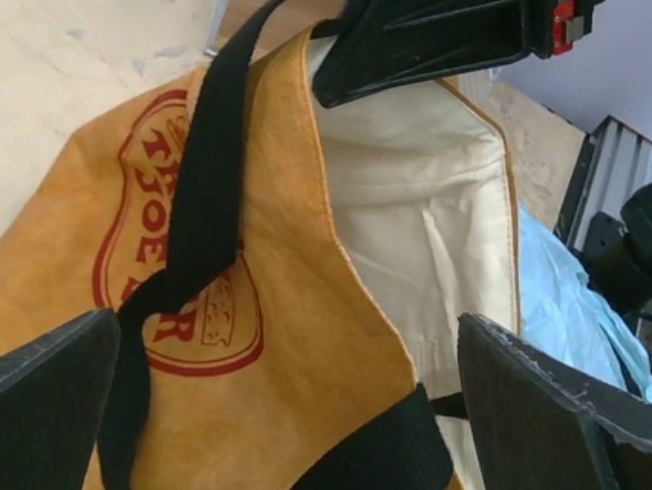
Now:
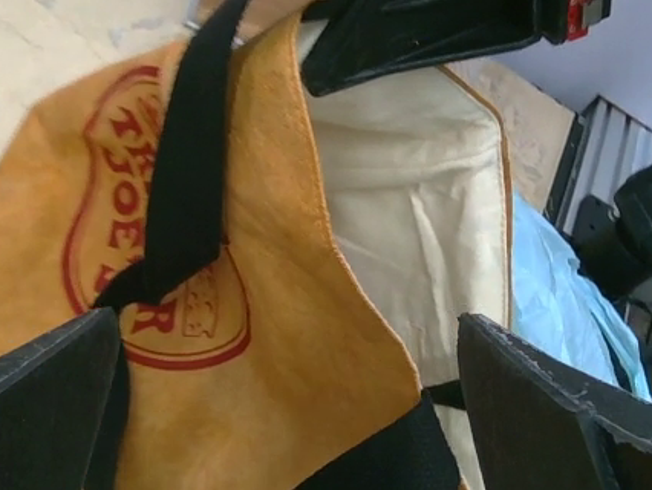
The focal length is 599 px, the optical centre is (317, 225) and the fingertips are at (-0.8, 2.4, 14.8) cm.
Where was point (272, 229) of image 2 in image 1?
[282, 229]
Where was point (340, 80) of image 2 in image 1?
[348, 92]
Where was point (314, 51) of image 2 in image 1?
[323, 66]
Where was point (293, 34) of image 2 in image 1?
[303, 48]
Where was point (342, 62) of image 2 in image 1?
[349, 76]
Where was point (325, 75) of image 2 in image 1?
[334, 88]
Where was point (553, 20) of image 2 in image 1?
[540, 36]
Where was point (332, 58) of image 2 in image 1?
[341, 73]
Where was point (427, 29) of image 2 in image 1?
[427, 46]
